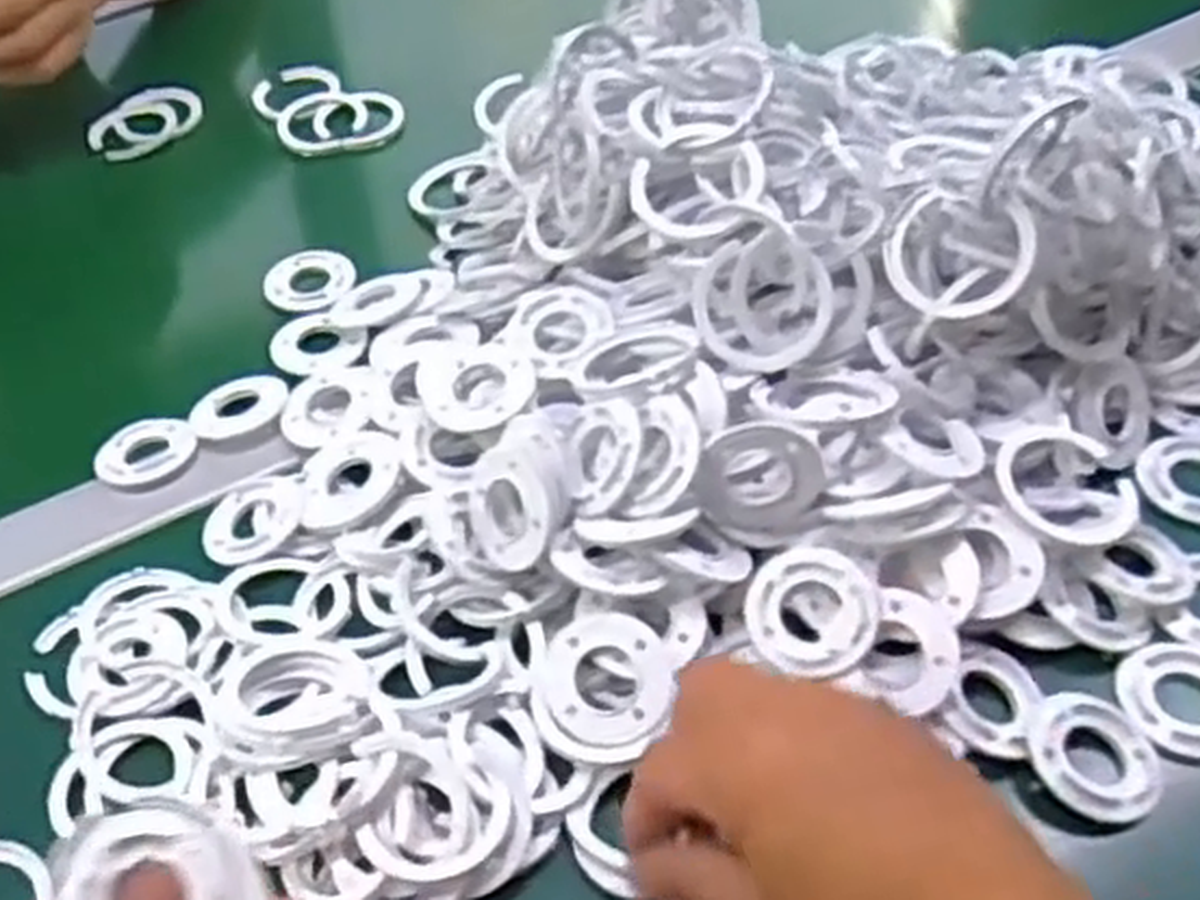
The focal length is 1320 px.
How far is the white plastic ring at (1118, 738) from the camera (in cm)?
43.0
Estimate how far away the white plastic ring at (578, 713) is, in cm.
45.2
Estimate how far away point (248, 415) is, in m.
0.58
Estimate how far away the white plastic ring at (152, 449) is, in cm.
57.5
